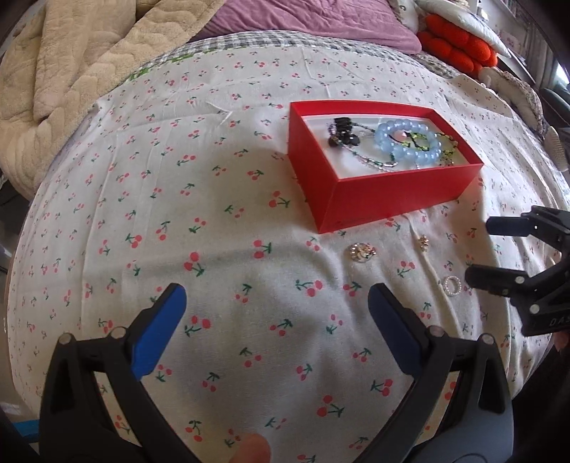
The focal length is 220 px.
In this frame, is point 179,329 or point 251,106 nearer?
point 179,329

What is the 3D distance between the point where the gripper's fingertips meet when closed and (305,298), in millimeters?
22

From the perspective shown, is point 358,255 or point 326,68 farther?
point 326,68

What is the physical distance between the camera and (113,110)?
0.919ft

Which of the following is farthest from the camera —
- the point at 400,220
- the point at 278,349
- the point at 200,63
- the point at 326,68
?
the point at 326,68

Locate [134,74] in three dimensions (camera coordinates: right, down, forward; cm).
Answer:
(-28.0, -29.6, 28.9)

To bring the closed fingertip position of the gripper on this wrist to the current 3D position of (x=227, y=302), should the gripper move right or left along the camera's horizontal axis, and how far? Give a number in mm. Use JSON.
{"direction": "left", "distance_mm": 30}

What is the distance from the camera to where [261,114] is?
0.226 metres

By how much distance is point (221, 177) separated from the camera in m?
0.176

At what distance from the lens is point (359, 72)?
0.321 meters

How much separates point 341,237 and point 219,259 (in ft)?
0.287

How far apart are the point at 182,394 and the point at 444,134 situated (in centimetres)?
31.4

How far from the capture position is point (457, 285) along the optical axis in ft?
0.426

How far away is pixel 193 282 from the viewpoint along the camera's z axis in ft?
0.436

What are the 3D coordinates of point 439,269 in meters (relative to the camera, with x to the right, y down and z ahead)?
(0.135, 0.037, 0.141)

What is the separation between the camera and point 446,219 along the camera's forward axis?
0.558ft

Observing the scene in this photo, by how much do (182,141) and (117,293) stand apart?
0.161m

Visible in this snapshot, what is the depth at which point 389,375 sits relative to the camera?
3.95 inches

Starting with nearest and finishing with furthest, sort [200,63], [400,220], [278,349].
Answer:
[278,349] < [400,220] < [200,63]

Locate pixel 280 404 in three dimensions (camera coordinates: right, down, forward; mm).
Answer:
(3, 101, 92)

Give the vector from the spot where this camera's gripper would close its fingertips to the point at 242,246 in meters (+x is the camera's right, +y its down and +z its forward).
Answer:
(-0.021, -0.021, 0.013)

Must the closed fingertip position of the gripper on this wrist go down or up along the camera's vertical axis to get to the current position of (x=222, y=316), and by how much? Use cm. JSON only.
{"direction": "down", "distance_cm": 2.2}

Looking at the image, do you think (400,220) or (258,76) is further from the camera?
(258,76)

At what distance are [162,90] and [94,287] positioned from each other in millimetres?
318

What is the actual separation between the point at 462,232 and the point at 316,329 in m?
0.178

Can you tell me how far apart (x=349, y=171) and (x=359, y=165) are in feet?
0.037

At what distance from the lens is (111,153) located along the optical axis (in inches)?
8.29
